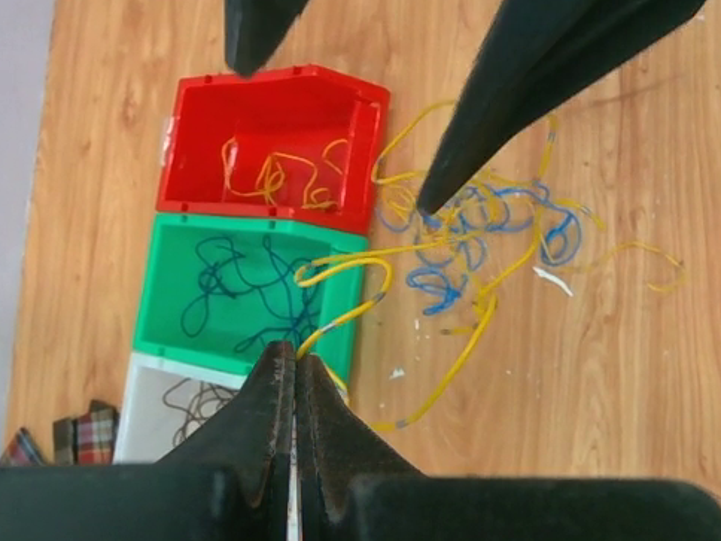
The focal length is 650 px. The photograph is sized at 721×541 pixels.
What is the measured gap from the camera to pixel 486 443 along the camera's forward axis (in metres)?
0.479

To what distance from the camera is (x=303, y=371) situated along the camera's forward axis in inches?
4.92

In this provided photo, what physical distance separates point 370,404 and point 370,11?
0.341 meters

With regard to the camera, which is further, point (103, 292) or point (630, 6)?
point (103, 292)

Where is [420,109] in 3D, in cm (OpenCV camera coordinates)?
(4.8, -13.2, 53.8)

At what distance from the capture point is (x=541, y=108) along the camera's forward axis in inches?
5.87

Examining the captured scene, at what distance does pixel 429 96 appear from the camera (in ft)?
1.761

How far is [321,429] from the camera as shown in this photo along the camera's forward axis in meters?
0.094

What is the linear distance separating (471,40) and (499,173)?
4.51 inches

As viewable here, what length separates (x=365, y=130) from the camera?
0.514 metres

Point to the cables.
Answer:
(475, 239)

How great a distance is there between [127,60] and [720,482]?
26.28 inches

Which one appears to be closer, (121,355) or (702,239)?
(702,239)

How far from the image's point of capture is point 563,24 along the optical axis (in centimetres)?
11.7

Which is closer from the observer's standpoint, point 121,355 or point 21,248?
point 121,355

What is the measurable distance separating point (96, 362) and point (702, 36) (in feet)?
1.976

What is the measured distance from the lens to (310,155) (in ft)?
1.878

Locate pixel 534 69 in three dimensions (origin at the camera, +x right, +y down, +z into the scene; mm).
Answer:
(32, -38, 126)

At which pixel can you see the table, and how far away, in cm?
(610, 410), 44.8 cm
